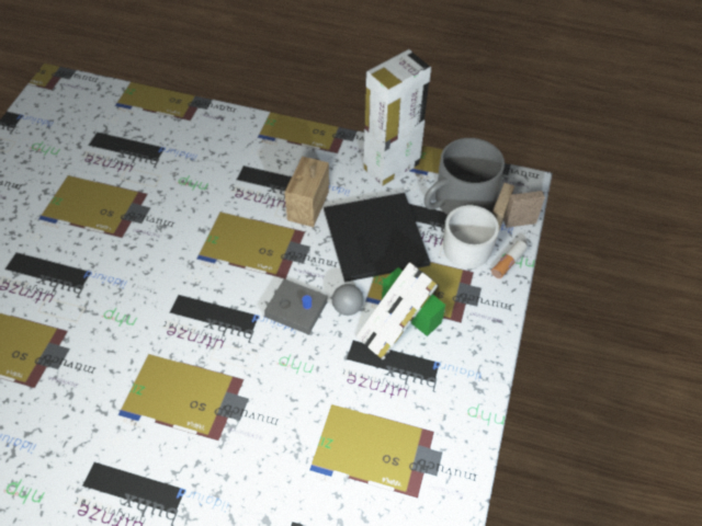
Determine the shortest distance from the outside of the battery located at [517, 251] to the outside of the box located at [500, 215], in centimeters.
3 centimetres

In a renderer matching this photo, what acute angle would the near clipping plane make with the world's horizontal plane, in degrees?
35°

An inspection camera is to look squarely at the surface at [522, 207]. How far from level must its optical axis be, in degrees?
0°

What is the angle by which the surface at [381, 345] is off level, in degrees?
36°

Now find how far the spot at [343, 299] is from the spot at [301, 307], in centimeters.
6 centimetres

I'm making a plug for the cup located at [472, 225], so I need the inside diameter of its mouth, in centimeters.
6 centimetres

